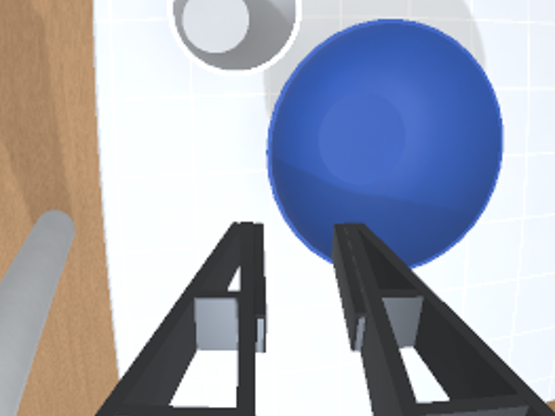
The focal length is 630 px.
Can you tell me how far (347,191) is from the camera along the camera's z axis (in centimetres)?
49.3

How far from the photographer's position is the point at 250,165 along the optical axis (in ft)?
1.566

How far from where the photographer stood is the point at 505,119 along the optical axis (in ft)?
1.694

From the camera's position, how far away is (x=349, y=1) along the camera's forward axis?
46.5 centimetres

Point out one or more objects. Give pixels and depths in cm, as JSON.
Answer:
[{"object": "cup", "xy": [235, 9], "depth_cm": 44.4}, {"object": "bowl", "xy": [387, 140], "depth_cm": 49.2}]

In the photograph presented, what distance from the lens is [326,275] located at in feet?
1.678

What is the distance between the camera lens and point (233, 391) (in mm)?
518

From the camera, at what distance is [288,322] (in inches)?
20.23

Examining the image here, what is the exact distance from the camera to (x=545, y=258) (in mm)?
558

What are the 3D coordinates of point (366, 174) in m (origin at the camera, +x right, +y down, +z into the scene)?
(0.070, -0.026, 0.495)
